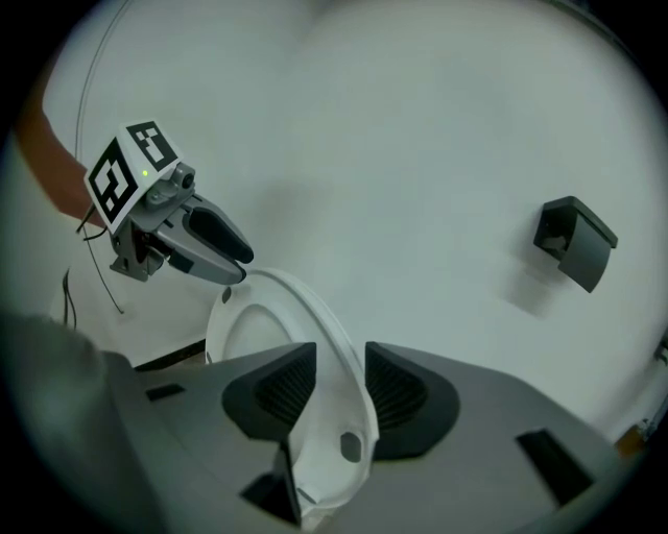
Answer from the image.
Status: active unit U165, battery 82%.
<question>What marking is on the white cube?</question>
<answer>Black and white square tag patterns</answer>
<question>Depth of the spot at [409, 179] from the viewer (mm)? Roughly is fine.</question>
<answer>276 millimeters</answer>
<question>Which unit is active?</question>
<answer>The active unit is U165.</answer>
<question>How far into the scene is the plain white wall @ [397, 125], counting from the camera (mm)? Roughly is fine.</question>
<answer>293 millimeters</answer>
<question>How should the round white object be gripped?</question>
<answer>Gently, by its rim</answer>
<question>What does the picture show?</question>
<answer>A gripper's two jaws are around the edge of a round white object, with a second gripper nearby and a dark fixture on a pale surface.</answer>
